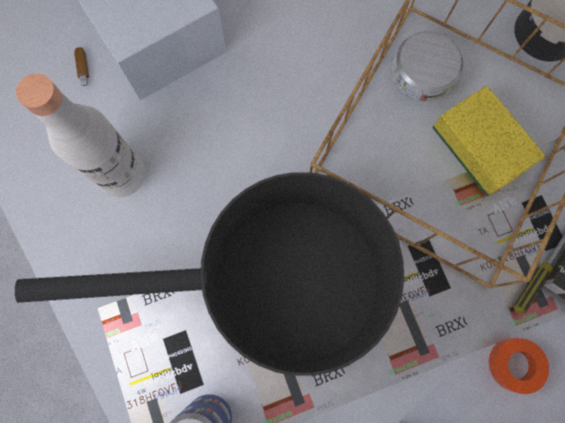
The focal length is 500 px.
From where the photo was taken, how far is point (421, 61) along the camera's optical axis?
24.72 inches

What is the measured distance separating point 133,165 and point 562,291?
1.708 ft

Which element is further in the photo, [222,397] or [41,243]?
[41,243]

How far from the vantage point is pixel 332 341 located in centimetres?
58.1

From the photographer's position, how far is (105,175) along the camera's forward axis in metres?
0.537

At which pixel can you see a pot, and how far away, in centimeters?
(279, 275), 59.7 centimeters

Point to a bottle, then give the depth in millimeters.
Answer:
(83, 137), 465 millimeters

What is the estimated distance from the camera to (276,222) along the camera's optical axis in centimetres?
61.1

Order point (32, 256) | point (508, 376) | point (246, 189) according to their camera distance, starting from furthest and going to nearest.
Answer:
point (32, 256)
point (508, 376)
point (246, 189)

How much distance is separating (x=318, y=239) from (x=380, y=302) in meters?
0.109

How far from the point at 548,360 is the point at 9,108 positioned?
736 mm

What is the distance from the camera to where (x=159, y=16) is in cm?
57.0

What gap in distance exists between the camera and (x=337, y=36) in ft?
2.213

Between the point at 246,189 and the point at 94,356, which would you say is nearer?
the point at 246,189

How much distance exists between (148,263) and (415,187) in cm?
34.3

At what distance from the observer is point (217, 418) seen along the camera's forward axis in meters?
0.472

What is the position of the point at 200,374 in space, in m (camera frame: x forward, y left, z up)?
(0.574, 0.094, -0.189)

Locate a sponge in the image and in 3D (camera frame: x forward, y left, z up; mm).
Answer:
[487, 140], at (601, -248, 86)

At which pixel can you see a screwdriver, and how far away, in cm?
(537, 282), 58.9 cm

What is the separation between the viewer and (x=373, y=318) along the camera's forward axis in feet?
1.814

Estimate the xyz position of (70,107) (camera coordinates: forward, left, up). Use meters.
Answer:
(0.436, 0.185, 0.091)
